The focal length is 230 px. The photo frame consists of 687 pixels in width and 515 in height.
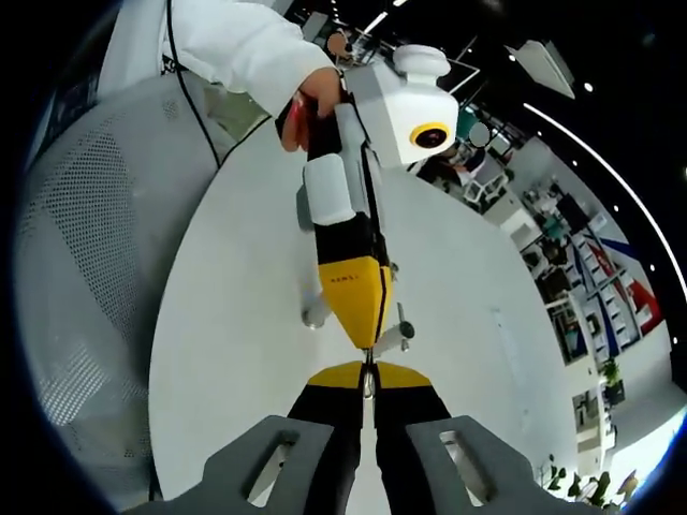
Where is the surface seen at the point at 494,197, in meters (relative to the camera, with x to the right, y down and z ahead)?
(2.233, -1.055, 3.142)

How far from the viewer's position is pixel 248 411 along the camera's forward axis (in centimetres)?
14.8

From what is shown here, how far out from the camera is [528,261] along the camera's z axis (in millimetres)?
3399

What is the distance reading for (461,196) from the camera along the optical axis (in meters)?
2.336

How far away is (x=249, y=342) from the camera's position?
18.6 cm

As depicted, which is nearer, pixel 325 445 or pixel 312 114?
pixel 325 445

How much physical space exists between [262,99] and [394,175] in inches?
19.48

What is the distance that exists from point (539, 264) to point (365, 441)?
4.675 metres

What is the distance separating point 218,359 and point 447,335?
1.027ft

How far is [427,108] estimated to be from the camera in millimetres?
106

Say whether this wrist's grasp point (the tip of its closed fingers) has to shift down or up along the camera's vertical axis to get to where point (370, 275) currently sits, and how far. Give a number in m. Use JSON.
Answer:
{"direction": "up", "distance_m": 0.056}

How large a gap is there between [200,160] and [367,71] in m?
0.267

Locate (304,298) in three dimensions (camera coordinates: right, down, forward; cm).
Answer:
(-5.9, 4.0, 24.4)

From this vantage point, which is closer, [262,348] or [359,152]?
[359,152]

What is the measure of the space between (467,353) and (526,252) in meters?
4.220

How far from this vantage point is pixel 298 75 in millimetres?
112

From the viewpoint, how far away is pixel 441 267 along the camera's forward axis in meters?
0.427

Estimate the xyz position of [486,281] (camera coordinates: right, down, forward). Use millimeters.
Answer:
(326, 49, 510)

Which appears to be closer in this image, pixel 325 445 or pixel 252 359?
pixel 325 445

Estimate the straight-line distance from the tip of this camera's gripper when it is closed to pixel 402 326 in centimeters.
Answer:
8.8

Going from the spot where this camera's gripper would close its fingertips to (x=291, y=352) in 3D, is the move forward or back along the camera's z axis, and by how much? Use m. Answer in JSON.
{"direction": "forward", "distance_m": 0.076}

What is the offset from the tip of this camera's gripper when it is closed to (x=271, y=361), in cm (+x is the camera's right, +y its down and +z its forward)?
(-8.5, 3.0, 6.1)

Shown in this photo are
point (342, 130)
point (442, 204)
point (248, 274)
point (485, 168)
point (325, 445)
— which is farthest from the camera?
point (485, 168)

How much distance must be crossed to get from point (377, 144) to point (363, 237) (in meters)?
0.074

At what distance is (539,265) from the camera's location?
10.863 feet

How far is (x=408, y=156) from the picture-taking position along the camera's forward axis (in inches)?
5.94

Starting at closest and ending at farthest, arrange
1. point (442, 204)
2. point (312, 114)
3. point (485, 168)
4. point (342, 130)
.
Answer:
1. point (342, 130)
2. point (312, 114)
3. point (442, 204)
4. point (485, 168)
